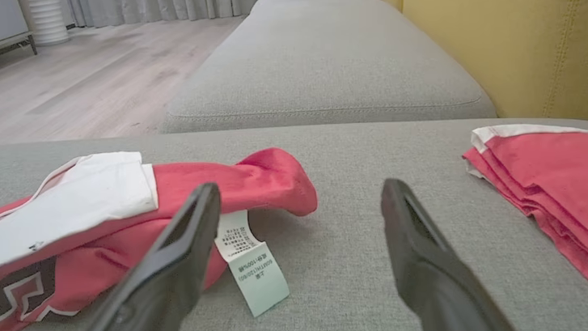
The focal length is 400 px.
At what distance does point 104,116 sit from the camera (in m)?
1.58

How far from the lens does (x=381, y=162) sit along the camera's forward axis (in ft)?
1.16

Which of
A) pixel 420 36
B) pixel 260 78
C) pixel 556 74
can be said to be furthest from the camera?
pixel 420 36

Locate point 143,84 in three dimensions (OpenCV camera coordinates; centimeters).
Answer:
(-73.1, -39.4, 193.1)

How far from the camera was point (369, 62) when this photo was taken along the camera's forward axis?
700 mm

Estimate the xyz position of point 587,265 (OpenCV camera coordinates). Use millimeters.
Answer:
(174, 59, 232)

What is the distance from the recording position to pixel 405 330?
205 mm

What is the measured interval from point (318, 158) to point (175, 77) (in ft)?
5.88

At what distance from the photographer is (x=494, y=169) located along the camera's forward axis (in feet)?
1.00

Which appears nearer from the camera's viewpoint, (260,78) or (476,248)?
(476,248)

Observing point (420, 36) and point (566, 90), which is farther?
point (420, 36)

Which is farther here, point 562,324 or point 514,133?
point 514,133

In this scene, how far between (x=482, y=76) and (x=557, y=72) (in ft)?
0.61

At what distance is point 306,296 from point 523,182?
0.18m

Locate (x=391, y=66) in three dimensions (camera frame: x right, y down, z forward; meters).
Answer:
(0.167, -0.171, 0.685)

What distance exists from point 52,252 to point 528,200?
0.981 feet

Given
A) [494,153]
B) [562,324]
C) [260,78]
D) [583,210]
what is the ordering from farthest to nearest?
1. [260,78]
2. [494,153]
3. [583,210]
4. [562,324]

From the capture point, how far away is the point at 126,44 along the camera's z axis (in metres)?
2.82

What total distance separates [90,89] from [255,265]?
1996 millimetres

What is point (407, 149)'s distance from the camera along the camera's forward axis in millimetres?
380

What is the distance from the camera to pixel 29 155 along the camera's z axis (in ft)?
1.42

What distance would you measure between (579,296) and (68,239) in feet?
0.91

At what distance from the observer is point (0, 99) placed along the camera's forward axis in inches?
75.18
